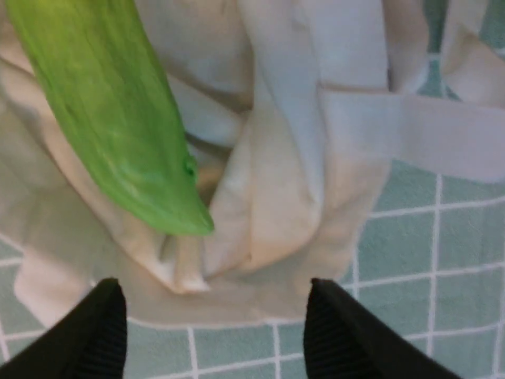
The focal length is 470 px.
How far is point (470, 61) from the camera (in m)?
0.23
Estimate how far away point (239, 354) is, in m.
0.27
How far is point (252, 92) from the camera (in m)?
0.22
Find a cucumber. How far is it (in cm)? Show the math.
Position in the image: (112, 110)
Edges: (65, 135), (169, 89)
Size in the image = √((169 − 65)² + (135 − 89)²) = 114 px
True size ≈ 4.1 cm
Depth = focal length × true size / size in the image = 470 × 4.1 / 114 = 16.9 cm
